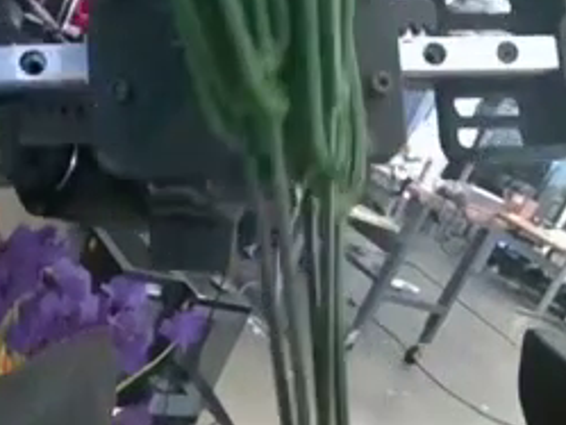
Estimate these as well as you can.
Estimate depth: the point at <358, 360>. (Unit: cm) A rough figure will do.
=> The distance between the lens and the point at <358, 360> is 382 cm.
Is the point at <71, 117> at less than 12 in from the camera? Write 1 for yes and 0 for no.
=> 1
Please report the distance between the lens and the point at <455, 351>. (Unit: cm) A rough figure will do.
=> From the lens, the point at <455, 351> is about 470 cm away.
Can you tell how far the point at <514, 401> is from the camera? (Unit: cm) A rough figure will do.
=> Seen from the camera, the point at <514, 401> lies at a depth of 432 cm.
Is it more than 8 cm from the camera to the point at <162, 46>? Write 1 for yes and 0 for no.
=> 1
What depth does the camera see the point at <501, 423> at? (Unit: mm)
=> The depth of the point at <501, 423> is 3945 mm.
